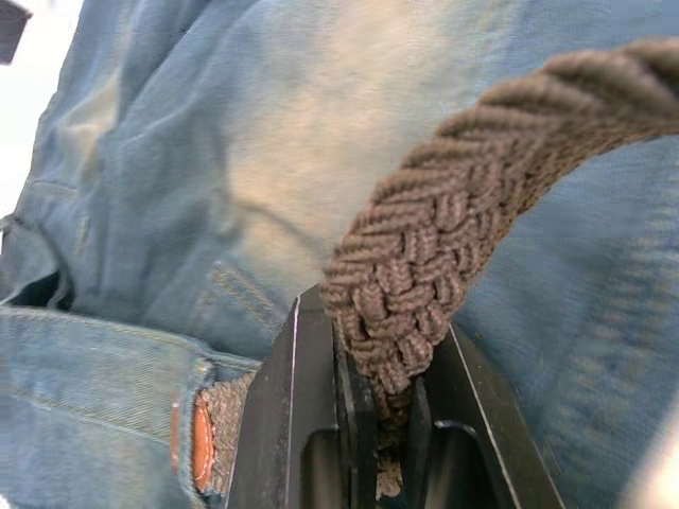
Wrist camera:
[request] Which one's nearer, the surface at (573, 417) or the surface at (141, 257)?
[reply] the surface at (573, 417)
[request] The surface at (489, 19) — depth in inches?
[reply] 5.4 inches
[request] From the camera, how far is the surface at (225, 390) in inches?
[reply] 4.5 inches
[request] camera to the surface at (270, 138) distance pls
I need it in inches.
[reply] 6.9 inches
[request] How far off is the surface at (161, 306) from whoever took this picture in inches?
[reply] 7.0 inches
